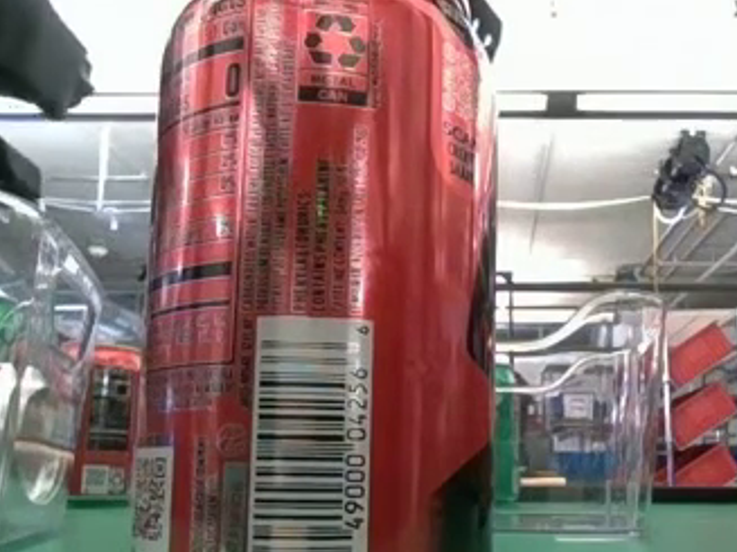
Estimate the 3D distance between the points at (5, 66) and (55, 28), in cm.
2.4
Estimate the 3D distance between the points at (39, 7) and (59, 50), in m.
0.019
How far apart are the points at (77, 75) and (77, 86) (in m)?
0.006
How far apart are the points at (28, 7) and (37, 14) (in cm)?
0.3
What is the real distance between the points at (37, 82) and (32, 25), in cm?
2.0
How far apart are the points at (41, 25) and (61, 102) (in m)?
0.032
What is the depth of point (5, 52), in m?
0.267
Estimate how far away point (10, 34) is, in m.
0.267
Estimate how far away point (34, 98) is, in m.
0.302
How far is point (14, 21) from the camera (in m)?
0.268
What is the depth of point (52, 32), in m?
0.283
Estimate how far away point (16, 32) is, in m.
0.269
